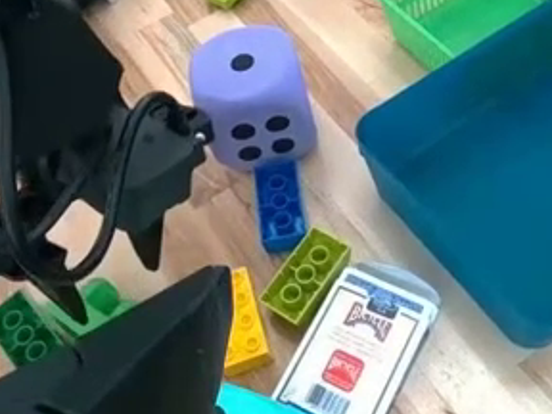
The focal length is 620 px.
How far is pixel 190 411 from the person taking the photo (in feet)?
0.296

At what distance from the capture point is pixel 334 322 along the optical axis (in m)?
0.398

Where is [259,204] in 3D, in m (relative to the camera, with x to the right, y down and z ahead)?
(-0.010, -0.002, 0.456)

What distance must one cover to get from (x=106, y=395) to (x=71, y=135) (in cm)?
22.0

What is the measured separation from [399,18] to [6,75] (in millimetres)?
330

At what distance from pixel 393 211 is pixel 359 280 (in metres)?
0.065

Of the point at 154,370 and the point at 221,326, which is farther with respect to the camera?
the point at 221,326

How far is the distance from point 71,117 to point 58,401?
0.218 meters

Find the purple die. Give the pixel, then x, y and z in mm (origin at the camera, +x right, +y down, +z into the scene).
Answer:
[246,94], at (-19, -76, 426)

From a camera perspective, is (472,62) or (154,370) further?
(472,62)

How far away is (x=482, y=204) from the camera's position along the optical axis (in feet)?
1.438

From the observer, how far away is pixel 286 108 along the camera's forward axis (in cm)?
43.6

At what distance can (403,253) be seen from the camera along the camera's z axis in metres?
0.432

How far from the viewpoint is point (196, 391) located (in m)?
0.092

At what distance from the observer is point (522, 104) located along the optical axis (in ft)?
1.550

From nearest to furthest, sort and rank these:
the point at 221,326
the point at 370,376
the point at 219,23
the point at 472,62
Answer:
the point at 221,326 < the point at 370,376 < the point at 472,62 < the point at 219,23

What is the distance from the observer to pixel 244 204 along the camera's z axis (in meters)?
0.480

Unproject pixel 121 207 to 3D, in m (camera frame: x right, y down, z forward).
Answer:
(-0.076, 0.000, 0.323)
